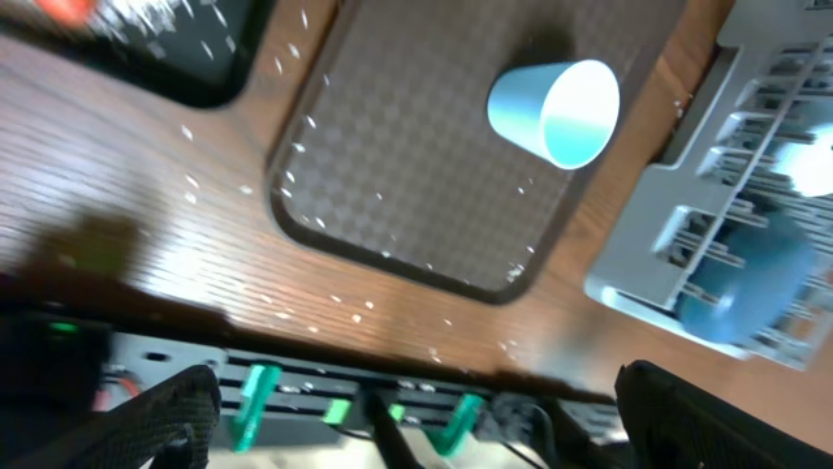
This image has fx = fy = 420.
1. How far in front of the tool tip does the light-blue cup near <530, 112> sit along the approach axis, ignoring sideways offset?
About 24.1 centimeters, forward only.
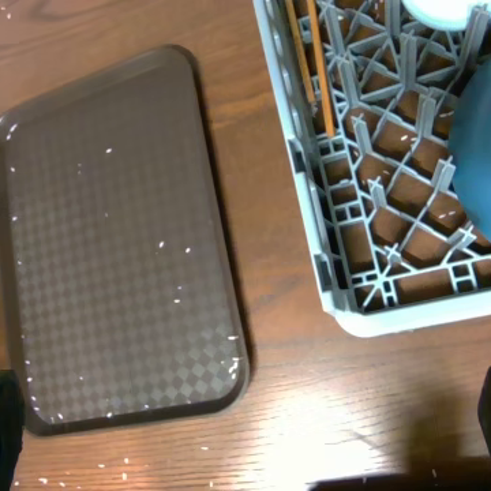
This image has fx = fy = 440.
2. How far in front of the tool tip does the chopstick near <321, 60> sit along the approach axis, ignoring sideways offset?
About 39.0 centimeters, forward only.
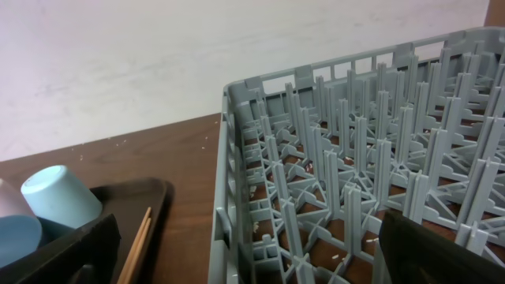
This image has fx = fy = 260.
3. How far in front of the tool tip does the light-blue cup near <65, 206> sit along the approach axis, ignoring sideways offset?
About 20.1 centimeters, forward only.
